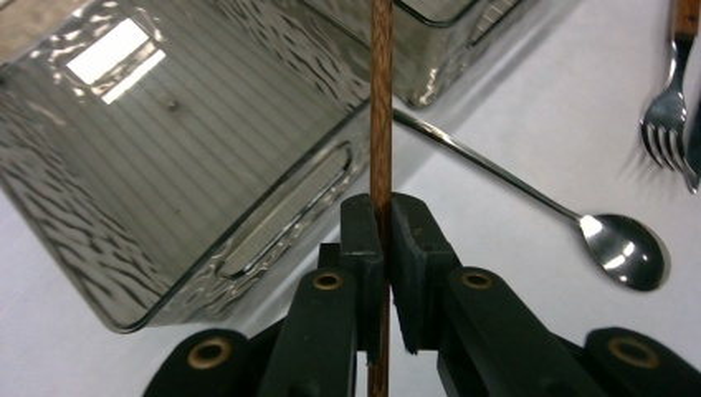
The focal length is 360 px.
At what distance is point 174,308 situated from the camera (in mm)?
143

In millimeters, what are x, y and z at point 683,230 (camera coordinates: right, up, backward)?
(190, -18, -203)

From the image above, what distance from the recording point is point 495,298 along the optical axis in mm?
64

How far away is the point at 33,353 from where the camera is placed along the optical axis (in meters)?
0.202

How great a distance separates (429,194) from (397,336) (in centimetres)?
8.4

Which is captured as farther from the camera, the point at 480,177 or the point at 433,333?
the point at 480,177

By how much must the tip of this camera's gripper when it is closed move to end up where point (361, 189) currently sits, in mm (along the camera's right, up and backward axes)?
(-3, 13, -110)

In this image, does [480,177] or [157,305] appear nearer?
[157,305]

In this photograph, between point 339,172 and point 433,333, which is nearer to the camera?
point 433,333

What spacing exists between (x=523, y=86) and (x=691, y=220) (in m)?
0.123

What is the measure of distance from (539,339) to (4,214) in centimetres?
30.7

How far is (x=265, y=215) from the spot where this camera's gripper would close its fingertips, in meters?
0.060

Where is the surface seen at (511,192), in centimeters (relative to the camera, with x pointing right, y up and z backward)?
(9.7, 0.4, -21.6)

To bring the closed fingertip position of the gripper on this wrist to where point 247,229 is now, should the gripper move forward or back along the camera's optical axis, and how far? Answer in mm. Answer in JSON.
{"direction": "forward", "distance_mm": 33}

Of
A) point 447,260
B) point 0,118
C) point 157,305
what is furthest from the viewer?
point 0,118

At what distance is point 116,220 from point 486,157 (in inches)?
9.24

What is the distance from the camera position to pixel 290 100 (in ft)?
0.796

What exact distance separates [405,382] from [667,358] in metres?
0.153

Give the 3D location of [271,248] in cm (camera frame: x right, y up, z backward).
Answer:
(-4.1, -2.6, -18.8)

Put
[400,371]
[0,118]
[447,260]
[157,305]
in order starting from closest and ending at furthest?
[447,260] → [157,305] → [400,371] → [0,118]

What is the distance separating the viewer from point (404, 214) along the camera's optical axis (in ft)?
0.291

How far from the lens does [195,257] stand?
213mm

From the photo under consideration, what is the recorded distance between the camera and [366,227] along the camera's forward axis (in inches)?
3.36

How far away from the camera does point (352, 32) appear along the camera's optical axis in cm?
16.5

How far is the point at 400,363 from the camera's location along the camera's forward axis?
0.625 feet

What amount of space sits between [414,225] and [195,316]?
0.134 metres

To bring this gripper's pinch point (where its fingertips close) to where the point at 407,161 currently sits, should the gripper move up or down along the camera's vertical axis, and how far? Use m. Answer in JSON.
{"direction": "up", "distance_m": 0.031}
